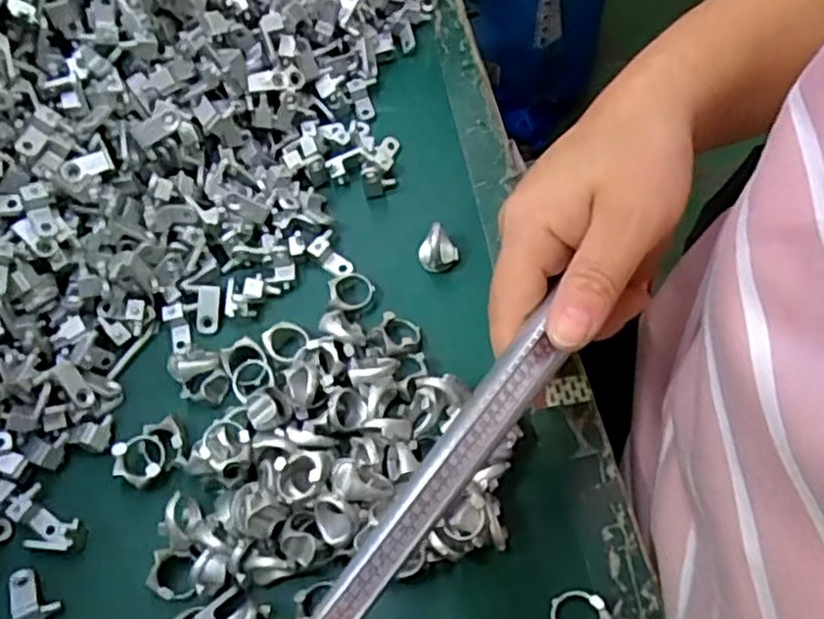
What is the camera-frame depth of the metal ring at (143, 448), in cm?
31.4
